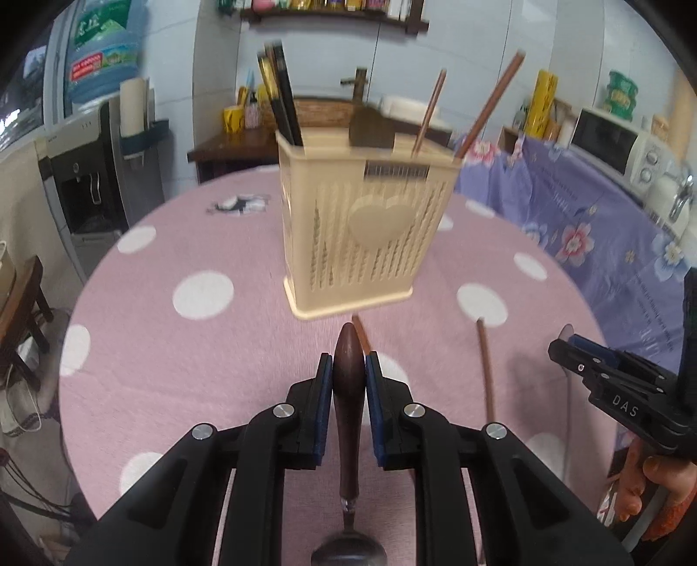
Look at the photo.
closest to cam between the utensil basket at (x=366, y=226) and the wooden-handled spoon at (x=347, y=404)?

the wooden-handled spoon

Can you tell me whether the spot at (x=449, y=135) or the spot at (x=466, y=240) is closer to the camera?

the spot at (x=466, y=240)

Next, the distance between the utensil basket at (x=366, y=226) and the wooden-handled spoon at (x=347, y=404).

13.1 cm

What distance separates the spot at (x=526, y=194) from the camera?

78.9 cm

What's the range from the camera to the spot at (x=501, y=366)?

23.3 cm

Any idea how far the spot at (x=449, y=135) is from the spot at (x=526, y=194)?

40.2 cm

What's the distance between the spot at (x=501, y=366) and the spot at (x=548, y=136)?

119.5 cm

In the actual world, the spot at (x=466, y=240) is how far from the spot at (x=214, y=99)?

97.9 cm

